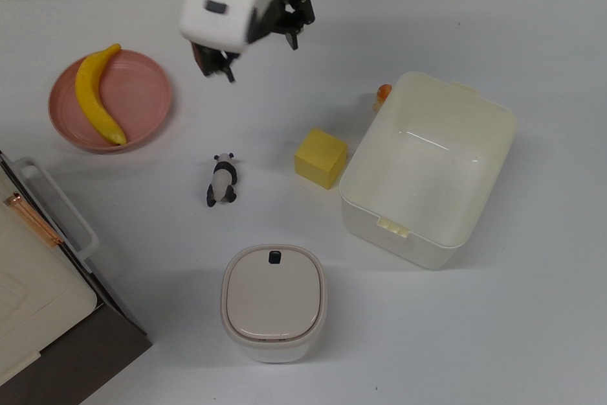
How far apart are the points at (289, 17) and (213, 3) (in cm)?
18.4
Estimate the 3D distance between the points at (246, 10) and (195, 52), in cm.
15.5
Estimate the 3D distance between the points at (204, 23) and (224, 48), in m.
0.028
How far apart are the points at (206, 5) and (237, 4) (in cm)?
2.9
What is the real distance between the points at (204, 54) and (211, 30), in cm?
11.5
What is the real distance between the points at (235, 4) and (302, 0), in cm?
14.1
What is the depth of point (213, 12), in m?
0.538
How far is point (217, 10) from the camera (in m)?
0.537
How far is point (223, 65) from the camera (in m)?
0.690
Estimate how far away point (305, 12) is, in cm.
68.3
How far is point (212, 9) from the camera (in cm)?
53.8
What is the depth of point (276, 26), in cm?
66.3
